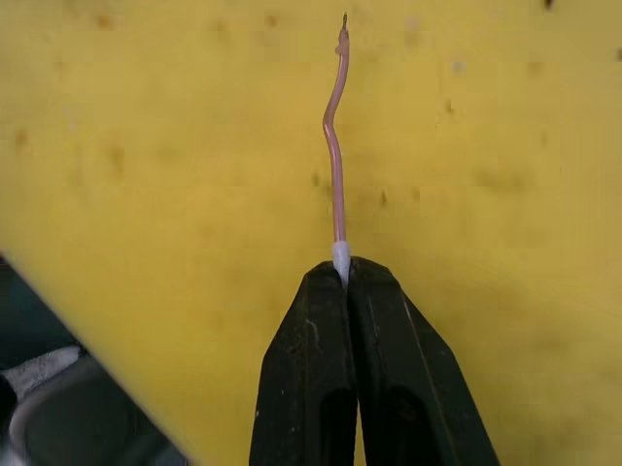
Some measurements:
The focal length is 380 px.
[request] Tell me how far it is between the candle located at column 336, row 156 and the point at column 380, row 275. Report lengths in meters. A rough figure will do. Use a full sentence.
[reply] A straight line from the candle located at column 336, row 156 to the point at column 380, row 275 would be 0.05 m long.
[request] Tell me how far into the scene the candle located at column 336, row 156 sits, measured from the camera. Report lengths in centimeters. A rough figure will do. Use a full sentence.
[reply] Seen from the camera, the candle located at column 336, row 156 lies at a depth of 12 cm.
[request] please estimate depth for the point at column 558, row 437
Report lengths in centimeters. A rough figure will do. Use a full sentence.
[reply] The range from the camera to the point at column 558, row 437 is 11 cm.
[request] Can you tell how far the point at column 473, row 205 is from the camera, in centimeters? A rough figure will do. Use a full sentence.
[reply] Relative to the camera, the point at column 473, row 205 sits at a depth of 13 cm.
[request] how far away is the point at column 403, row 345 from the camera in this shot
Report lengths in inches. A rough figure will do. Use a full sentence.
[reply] The range from the camera to the point at column 403, row 345 is 3 in.
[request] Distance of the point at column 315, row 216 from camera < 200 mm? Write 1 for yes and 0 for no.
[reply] 1
